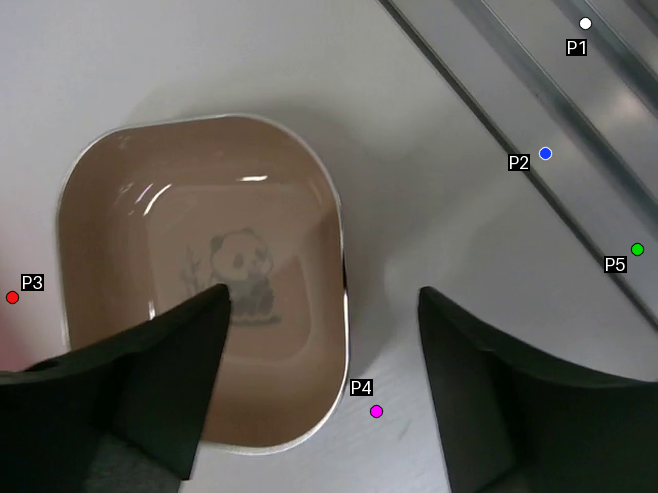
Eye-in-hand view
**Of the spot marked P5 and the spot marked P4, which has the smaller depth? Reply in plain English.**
The spot marked P5.

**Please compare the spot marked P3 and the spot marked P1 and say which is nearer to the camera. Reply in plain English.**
The spot marked P1 is in front.

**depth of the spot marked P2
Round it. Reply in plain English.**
17 centimeters.

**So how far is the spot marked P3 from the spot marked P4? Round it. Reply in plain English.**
Estimated: 23 centimeters.

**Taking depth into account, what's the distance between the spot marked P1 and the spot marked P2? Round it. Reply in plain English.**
Straight line: 5 centimeters.

